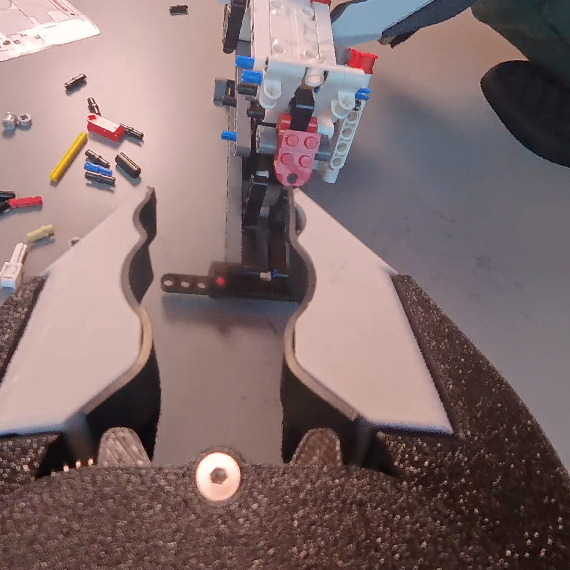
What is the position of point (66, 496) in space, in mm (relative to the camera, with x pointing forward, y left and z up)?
(50, 29, -27)

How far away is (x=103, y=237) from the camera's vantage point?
0.324ft

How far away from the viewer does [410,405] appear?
73 mm

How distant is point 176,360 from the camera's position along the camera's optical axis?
176 millimetres

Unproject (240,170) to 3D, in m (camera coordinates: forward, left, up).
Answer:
(0.196, 0.025, 0.062)

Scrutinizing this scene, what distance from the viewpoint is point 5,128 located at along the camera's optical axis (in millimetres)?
193

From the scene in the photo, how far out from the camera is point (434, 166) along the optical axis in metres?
0.296

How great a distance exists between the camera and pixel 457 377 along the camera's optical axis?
7.9 centimetres

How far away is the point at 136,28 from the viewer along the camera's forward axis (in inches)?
10.47

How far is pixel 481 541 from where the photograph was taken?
0.182ft

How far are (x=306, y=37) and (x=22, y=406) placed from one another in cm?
18.9

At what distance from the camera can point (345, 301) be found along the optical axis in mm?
91

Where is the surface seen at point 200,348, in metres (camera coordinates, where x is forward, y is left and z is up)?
(0.182, 0.041, -0.028)
